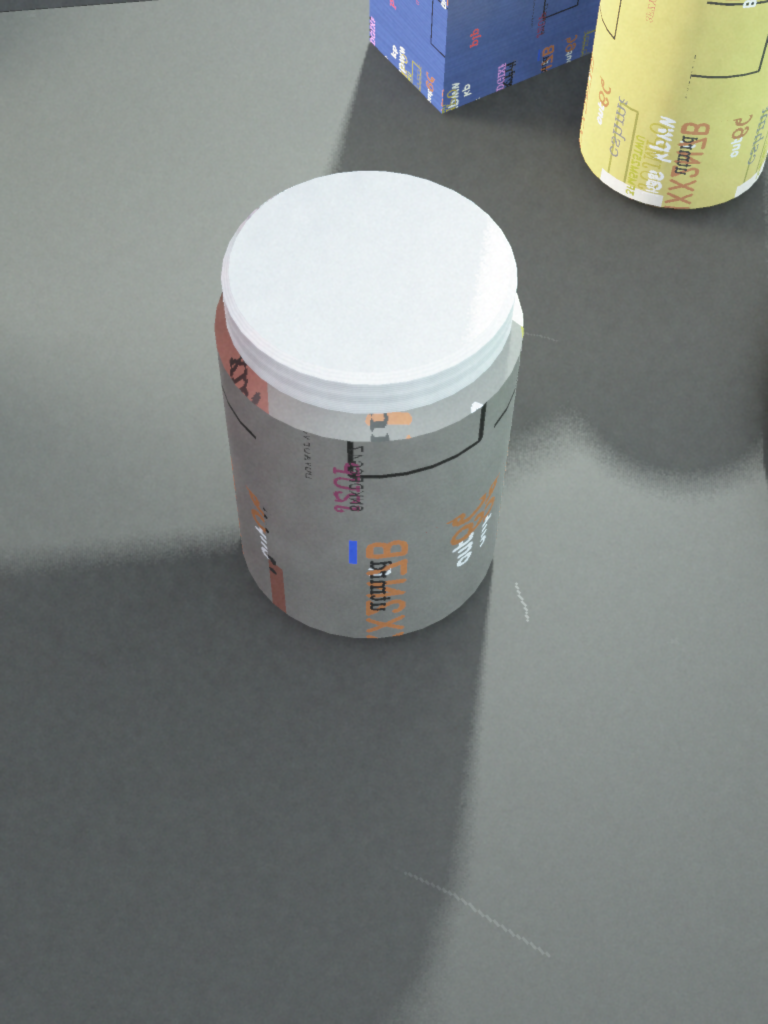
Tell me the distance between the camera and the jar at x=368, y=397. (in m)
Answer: about 0.342 m
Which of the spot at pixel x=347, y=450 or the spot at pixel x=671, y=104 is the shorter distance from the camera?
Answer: the spot at pixel x=347, y=450
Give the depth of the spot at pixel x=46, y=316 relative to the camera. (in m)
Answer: about 0.512 m
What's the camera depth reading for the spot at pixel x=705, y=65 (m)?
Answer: about 0.486 m
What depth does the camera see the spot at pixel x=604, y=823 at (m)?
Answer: about 0.402 m
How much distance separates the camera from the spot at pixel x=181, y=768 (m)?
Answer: about 0.410 m
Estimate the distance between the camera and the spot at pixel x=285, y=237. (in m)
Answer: about 0.363 m
